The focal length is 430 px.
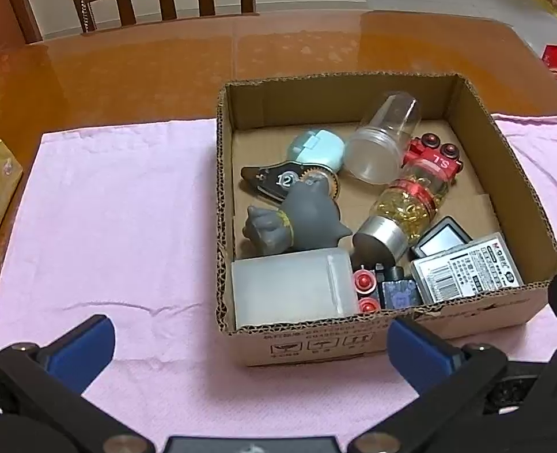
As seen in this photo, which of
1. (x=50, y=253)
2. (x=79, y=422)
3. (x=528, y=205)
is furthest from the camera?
(x=50, y=253)

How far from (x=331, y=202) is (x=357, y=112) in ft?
0.484

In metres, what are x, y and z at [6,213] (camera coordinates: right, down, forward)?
(-0.286, -0.013, 0.387)

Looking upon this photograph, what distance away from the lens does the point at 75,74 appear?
20.64 inches

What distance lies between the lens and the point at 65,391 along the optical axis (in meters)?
0.072

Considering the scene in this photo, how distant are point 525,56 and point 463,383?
670mm

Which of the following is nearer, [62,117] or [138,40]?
[62,117]

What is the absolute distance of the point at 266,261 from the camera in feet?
0.963

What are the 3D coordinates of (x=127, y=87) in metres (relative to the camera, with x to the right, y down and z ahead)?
(-0.189, -0.176, 0.497)

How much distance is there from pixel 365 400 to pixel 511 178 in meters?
0.221

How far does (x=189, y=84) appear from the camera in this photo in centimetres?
49.7

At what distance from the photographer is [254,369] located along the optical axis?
304 mm

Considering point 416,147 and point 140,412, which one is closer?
point 140,412

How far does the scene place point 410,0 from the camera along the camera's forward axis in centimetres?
221.0

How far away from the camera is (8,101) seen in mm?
499

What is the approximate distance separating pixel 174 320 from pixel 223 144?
5.82 inches

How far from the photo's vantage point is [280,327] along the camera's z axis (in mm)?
244

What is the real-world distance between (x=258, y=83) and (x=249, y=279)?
0.650 ft

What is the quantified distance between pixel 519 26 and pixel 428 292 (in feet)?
8.574

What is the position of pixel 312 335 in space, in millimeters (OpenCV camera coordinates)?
(21, 66, 255)

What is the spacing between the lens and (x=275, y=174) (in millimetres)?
367

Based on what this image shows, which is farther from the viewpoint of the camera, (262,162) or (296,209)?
(262,162)

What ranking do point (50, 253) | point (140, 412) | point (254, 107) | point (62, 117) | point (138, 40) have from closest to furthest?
point (140, 412)
point (50, 253)
point (254, 107)
point (62, 117)
point (138, 40)
